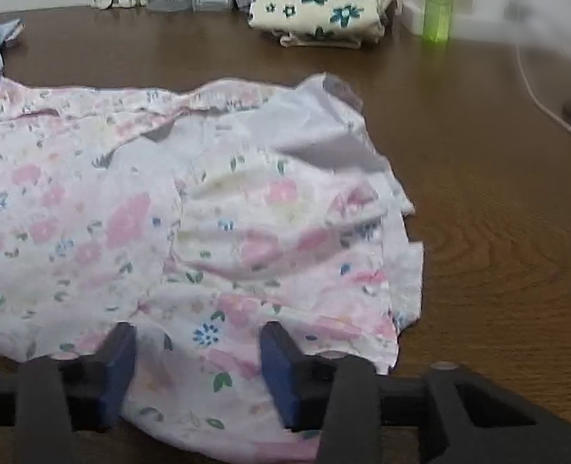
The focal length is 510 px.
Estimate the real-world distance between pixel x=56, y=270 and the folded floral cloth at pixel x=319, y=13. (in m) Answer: around 0.390 meters
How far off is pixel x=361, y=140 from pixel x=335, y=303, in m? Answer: around 0.116 meters
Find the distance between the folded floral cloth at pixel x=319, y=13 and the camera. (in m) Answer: around 0.484 meters
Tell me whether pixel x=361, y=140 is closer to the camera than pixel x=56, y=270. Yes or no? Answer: no
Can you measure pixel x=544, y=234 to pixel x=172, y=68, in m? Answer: around 0.353 meters
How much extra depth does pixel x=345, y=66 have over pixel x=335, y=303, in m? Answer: around 0.280 meters
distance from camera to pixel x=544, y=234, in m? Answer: around 0.258 meters
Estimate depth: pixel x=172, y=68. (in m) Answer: around 0.452 meters
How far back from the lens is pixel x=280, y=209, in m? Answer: around 0.221 meters
